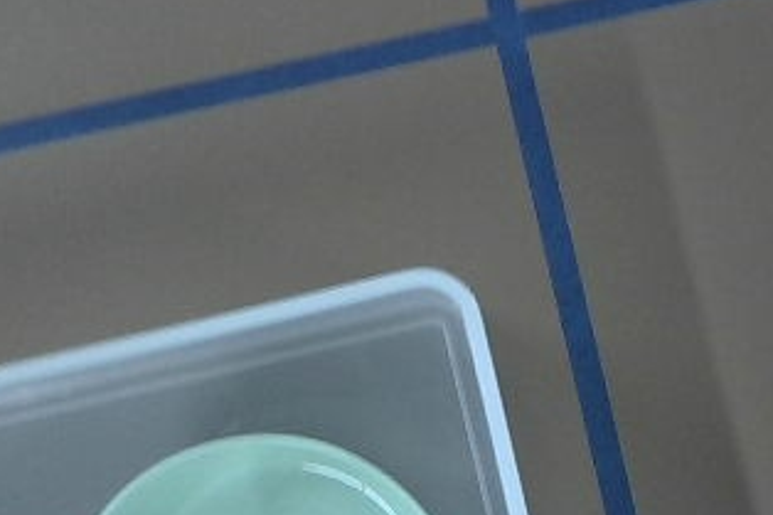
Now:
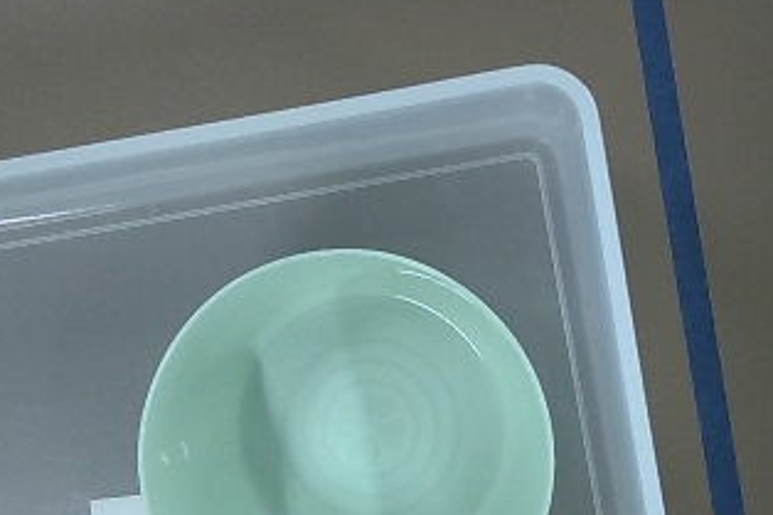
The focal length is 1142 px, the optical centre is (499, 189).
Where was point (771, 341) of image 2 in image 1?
[678, 487]
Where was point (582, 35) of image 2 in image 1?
[479, 204]
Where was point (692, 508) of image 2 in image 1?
out of view
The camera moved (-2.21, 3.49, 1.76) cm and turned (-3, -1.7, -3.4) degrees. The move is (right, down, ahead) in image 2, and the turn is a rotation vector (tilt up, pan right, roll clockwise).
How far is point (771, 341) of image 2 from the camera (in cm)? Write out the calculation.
Same point in image 1: (678, 487)
Lens distortion: small
Without the rotation = (678, 487) rotated by (3, 1.7, 3.4) degrees = (694, 436)
Parallax in y = 436 - 341 = 95 px
Pixels from centre = 436 - 189 = 247 px
Depth = (focal length * move down - pixels from centre * move ahead) / parallax = (1142 * 3.49 - 247 * 1.76) / 95 = (3985.58 - 434.72) / 95 = 3550.86 / 95 = 37.4 cm
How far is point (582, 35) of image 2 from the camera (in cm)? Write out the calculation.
Same point in image 1: (479, 204)
Lens distortion: small
Without the rotation = (479, 204) rotated by (3, 1.7, 3.4) degrees = (514, 144)
Parallax in y = 144 - 35 = 109 px
Pixels from centre = 144 - 189 = -45 px
Depth = (focal length * move down - pixels from centre * move ahead) / parallax = (1142 * 3.49 - (-45) * 1.76) / 109 = (3985.58 - (-79.2)) / 109 = 4064.78 / 109 = 37.3 cm
